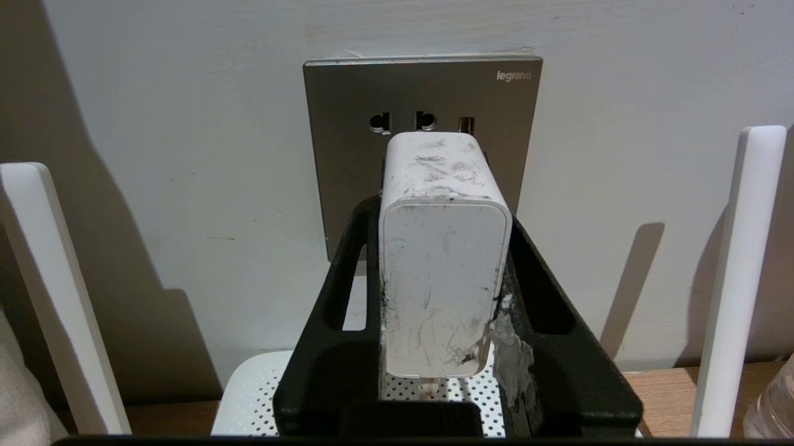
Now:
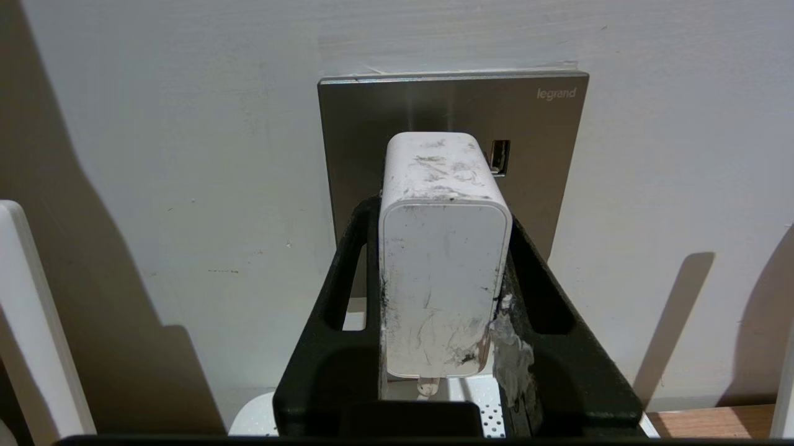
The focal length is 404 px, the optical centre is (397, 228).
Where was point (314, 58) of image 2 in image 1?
[300, 43]
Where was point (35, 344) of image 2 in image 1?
[60, 288]
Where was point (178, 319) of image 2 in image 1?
[178, 283]
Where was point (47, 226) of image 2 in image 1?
[59, 196]
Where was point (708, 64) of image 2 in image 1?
[649, 50]
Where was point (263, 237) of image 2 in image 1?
[255, 207]
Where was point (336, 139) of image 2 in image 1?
[320, 115]
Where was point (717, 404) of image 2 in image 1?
[674, 365]
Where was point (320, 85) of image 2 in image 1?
[305, 67]
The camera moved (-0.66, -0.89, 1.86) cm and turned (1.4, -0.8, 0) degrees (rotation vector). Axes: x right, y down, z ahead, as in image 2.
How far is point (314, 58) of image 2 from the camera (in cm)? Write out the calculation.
Match in image 1: (300, 43)
Lens distortion: small
Corrected for the turn = (300, 43) rotated by (-1.4, 0.8, 0) degrees = (307, 55)
Parallax in x = 307 - 314 = -7 px, too small to triangulate
Depth ≈ 13.1 cm
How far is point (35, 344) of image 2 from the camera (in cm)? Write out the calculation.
Match in image 1: (60, 288)
Lens distortion: small
Corrected for the turn = (60, 288) rotated by (-1.4, 0.8, 0) degrees = (68, 297)
Parallax in y = 297 - 344 = -47 px
Pixels from centre = 297 - 228 = 69 px
Depth = (focal length · move down - pixels from centre · move ahead) / parallax = (404 · (-0.89) - 69 · 1.86) / (-47) = (-359.56 - 128.34) / (-47) = -487.9 / (-47) = 10.4 cm
